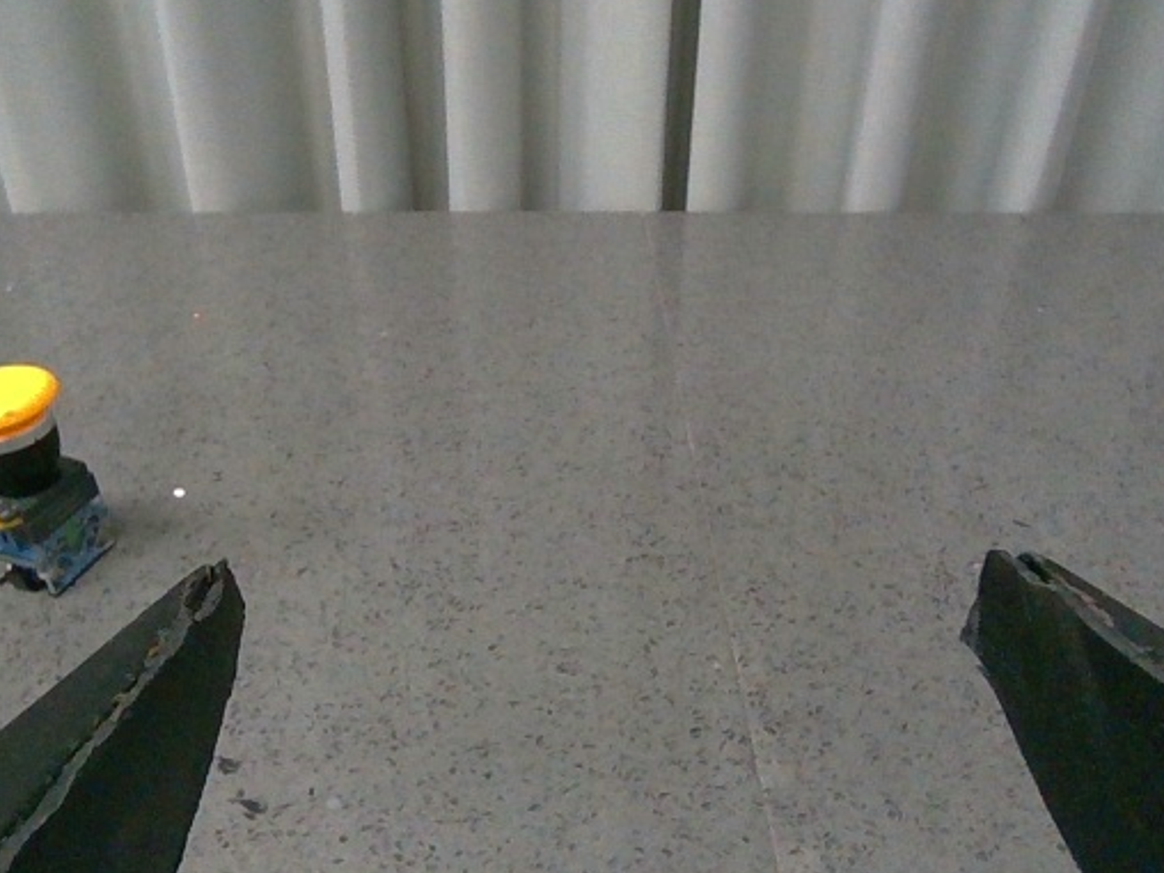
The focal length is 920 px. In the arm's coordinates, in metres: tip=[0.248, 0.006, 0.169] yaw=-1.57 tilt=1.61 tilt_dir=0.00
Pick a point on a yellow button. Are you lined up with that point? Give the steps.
Yellow button: pixel (14, 475)
Where the gripper would land, going straight down: below the picture
Error right in the picture ~ -0.179 m
Error up in the picture ~ 0.180 m
Picture right, in the arm's axes = (cos(yaw), sin(yaw)) = (cos(-1.57), sin(-1.57)) = (0.001, -1.000)
Picture up, in the arm's axes = (-sin(yaw), cos(yaw)) = (1.000, 0.001)
Move = error right * picture right + error up * picture up = -0.179 * (0.001, -1.000) + 0.180 * (1.000, 0.001) = (0.180, 0.179) m
Target = tip + move = (0.248, 0.006) + (0.180, 0.179) = (0.428, 0.185) m
Length of the move = sqrt(0.180**2 + 0.179**2) = 0.254 m
Lined up (within 0.02 m)? 0.254 >= 0.02, so no
